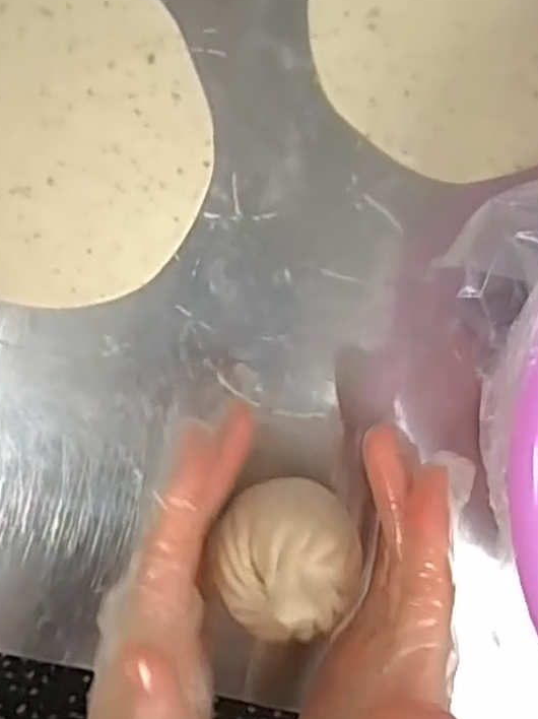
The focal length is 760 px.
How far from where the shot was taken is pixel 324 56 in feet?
1.003

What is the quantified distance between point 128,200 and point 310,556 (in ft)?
0.504

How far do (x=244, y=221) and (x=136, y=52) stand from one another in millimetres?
76

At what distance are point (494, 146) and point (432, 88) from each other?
0.118 ft

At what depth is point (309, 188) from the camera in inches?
12.26

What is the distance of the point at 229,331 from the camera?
316 millimetres

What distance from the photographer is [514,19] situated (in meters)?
0.309

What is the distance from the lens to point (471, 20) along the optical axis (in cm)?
30.7

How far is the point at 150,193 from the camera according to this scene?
0.303 meters

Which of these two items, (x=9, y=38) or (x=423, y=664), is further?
(x=9, y=38)

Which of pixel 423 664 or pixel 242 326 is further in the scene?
pixel 242 326

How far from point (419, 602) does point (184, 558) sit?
0.269 ft

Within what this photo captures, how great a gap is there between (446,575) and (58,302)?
0.180 meters

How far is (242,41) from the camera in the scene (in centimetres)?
30.4

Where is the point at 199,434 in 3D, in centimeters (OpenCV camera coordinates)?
(-2.5, 2.7, 27.4)

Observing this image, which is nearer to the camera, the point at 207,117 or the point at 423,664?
the point at 423,664

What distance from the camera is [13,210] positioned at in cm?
29.7

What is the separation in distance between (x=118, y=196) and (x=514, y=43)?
0.175 metres

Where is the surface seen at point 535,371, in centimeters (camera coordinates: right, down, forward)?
(7.9, 0.3, 22.0)

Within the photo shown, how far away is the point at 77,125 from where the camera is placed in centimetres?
29.8

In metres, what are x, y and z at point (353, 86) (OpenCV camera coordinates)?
(0.035, -0.111, 0.307)
